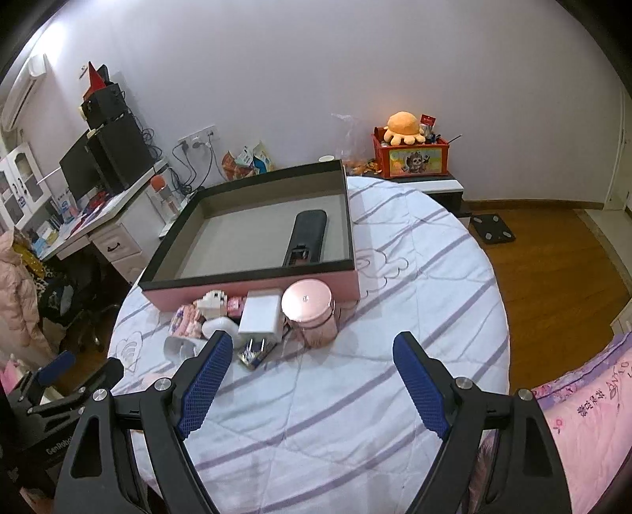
* **point <467, 241> z-depth (centimetres):** 25.4
* **point <158, 149> behind point <428, 440> (depth) (centimetres):** 89.3
* **excess range of point <250, 120> relative to point <266, 277> (centimetres):** 73.7
* **depth of point <272, 127> (centimetres):** 99.1
* **camera range to point <463, 358> (centimetres):** 17.0
* **point <463, 358>–point <272, 127> distance (centimetres):** 115.4
